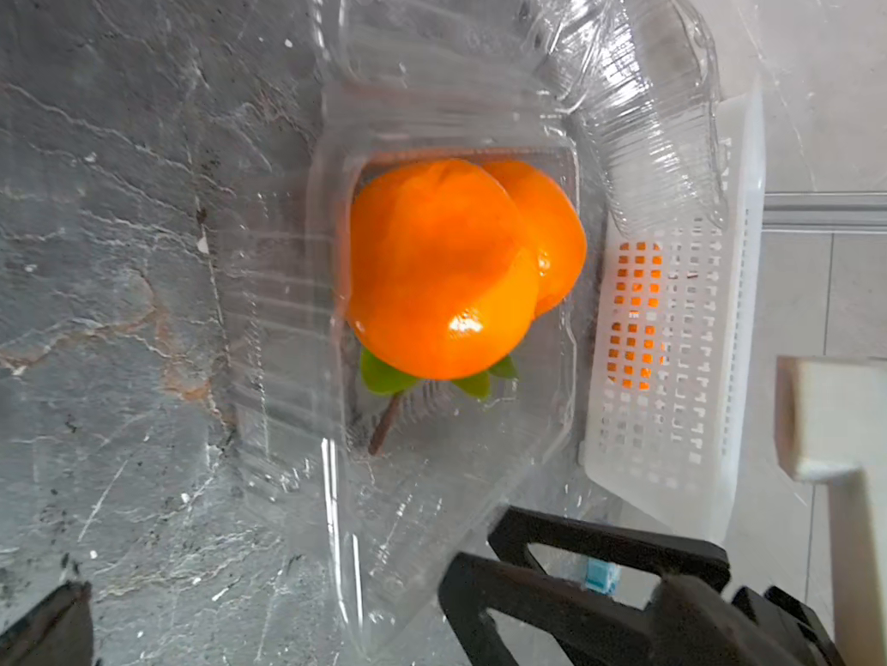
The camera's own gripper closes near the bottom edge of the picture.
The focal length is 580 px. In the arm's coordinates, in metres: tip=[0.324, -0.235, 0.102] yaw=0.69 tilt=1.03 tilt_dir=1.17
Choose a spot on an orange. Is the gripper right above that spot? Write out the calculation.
Orange: pixel (442, 305)
Spot straight below the gripper: (92, 503)
Offset right in the image ≈ 0.069 m
Offset up in the image ≈ 0.044 m
Image right, in the arm's axes = (cos(yaw), sin(yaw)) = (cos(0.69), sin(0.69)) = (0.771, 0.637)
Image up, in the arm's axes = (-sin(yaw), cos(yaw)) = (-0.637, 0.771)
Move = offset right · image right + offset up · image up = 0.069 · (0.771, 0.637) + 0.044 · (-0.637, 0.771) = (0.025, 0.078) m
Goal = tip + move = (0.324, -0.235) + (0.025, 0.078) = (0.349, -0.157) m
Length of the move = √(0.025² + 0.078²) = 0.082 m
Lined up (within 0.02 m)? 0.082 ≥ 0.02, so no
